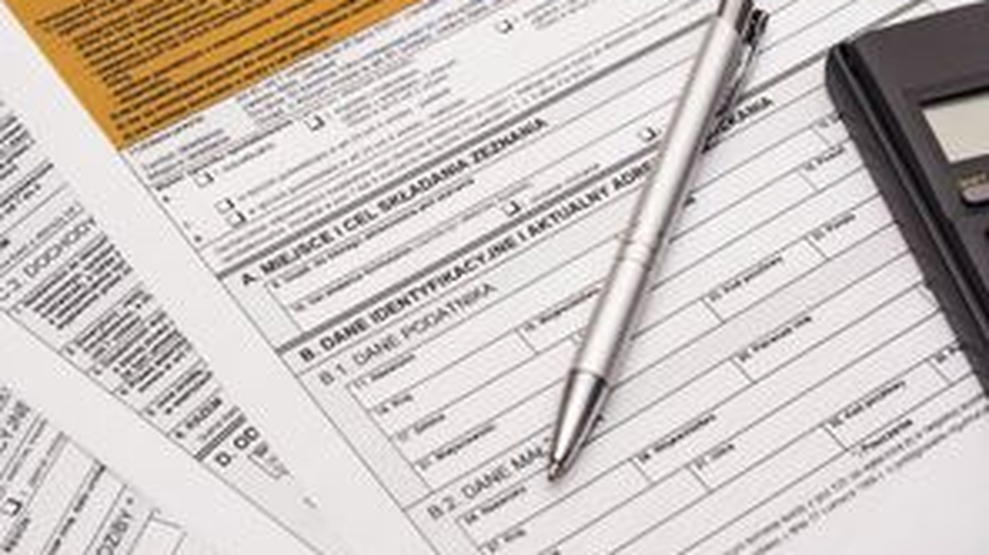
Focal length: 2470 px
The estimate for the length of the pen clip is 36 mm.
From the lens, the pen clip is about 631 mm away.
